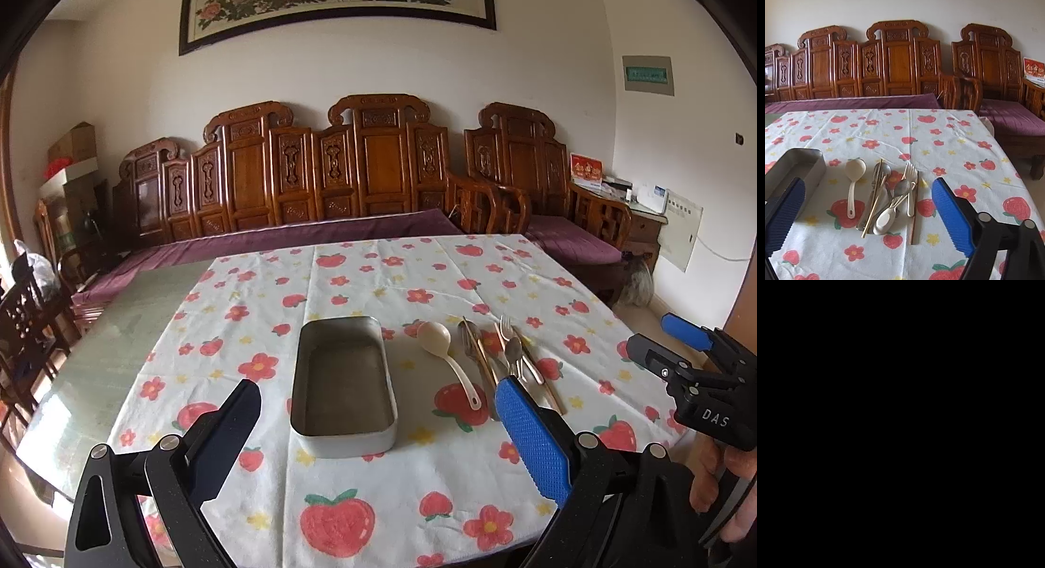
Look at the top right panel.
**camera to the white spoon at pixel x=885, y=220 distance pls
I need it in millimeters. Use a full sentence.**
In camera coordinates, the white spoon at pixel x=885, y=220 has a depth of 307 mm.

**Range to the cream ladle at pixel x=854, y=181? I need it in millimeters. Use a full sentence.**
The estimated depth of the cream ladle at pixel x=854, y=181 from the camera is 406 mm.

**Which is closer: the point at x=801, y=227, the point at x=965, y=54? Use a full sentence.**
Comparing the point at x=801, y=227 with the point at x=965, y=54, the nearer to the camera is the point at x=801, y=227.

